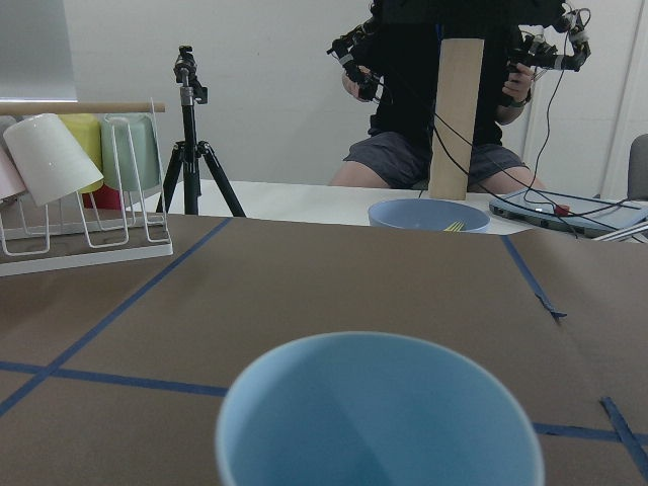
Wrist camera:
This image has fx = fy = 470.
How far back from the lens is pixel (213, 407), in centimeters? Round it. 32 cm
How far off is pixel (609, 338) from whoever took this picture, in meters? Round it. 0.40 m
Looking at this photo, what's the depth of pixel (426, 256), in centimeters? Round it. 58 cm
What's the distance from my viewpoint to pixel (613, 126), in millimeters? 2294 mm
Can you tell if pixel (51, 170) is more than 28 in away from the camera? nope
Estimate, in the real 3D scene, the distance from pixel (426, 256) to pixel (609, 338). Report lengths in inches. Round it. 9 in
